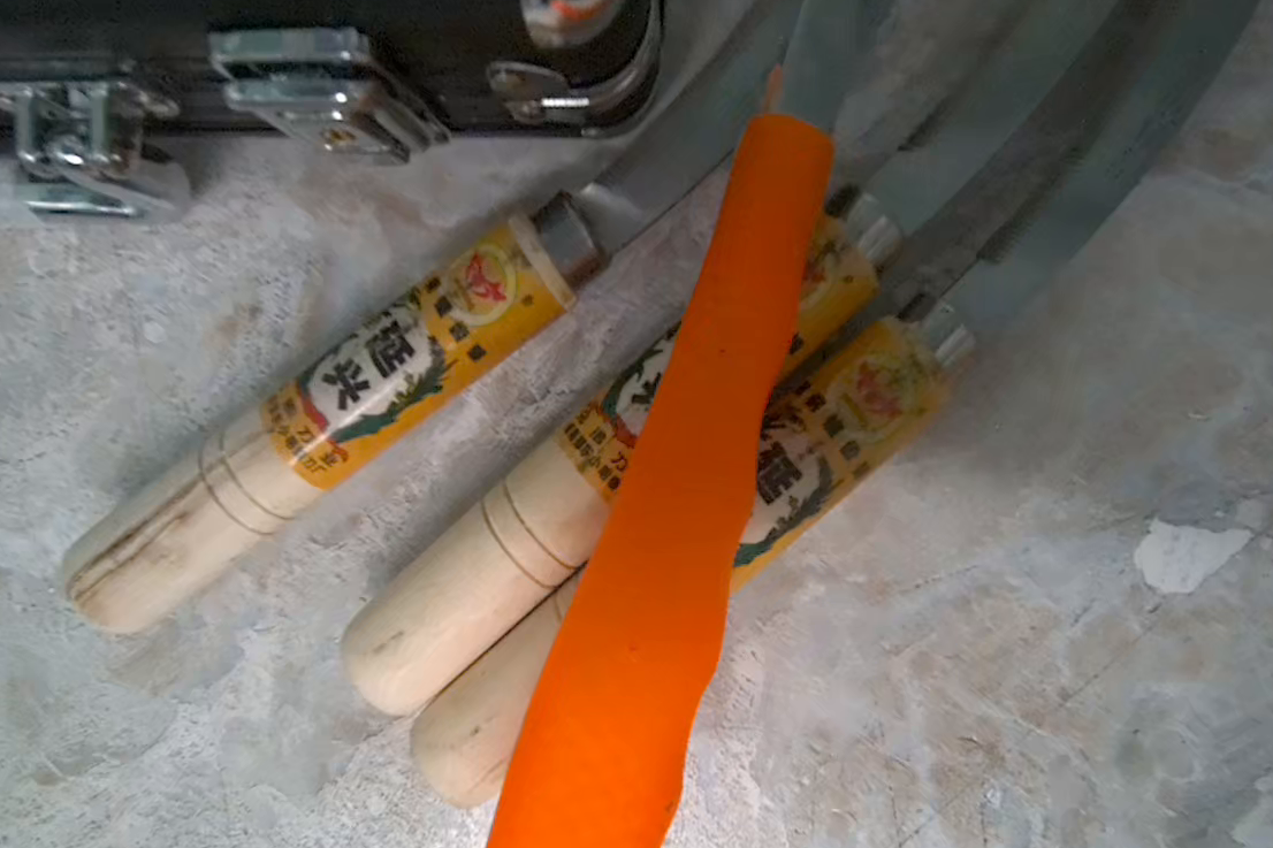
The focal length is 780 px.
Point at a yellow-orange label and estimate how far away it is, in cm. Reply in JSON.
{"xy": [451, 329], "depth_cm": 15.3}
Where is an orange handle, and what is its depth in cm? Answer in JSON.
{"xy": [597, 770], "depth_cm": 13.2}
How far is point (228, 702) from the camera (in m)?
0.20
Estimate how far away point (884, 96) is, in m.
0.15
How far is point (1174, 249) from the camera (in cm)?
15.0
